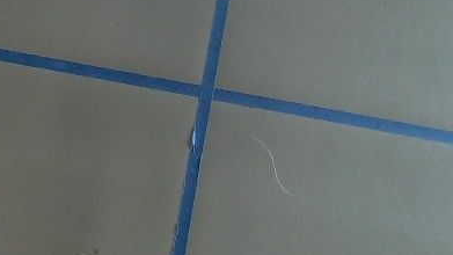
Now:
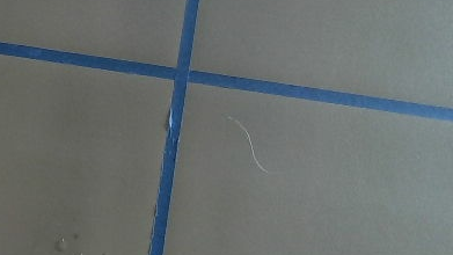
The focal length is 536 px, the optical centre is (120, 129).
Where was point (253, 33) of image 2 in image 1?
[279, 53]
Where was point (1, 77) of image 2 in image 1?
[26, 88]
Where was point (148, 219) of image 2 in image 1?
[169, 237]
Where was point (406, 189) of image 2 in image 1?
[428, 216]
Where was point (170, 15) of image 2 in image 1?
[197, 32]
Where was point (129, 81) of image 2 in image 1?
[153, 97]
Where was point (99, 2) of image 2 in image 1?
[125, 17]
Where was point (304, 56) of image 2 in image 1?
[329, 78]
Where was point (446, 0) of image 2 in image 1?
out of view
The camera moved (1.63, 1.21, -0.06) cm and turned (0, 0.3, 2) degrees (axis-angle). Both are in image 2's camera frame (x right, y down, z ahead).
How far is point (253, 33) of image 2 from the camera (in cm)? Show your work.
Match in image 1: (279, 53)
Lens distortion: small
With the camera's turn undone = (279, 53) rotated by (0, -0.3, -2) degrees = (273, 48)
Shift in x = 273 - 253 = 20 px
Pixels from centre = 273 - 120 = 153 px
Depth = (focal length * move right - pixels from centre * move ahead) / shift = (536 * 1.63 - 153 * (-0.06)) / 20 = (873.68 - (-9.18)) / 20 = 882.86 / 20 = 44.1 cm
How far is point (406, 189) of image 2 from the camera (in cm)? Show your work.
Match in image 1: (428, 216)
Lens distortion: small
With the camera's turn undone = (428, 216) rotated by (0, -0.3, -2) degrees = (427, 205)
Shift in x = 427 - 406 = 21 px
Pixels from centre = 427 - 120 = 307 px
Depth = (focal length * move right - pixels from centre * move ahead) / shift = (536 * 1.63 - 307 * (-0.06)) / 21 = (873.68 - (-18.42)) / 21 = 892.1 / 21 = 42.5 cm
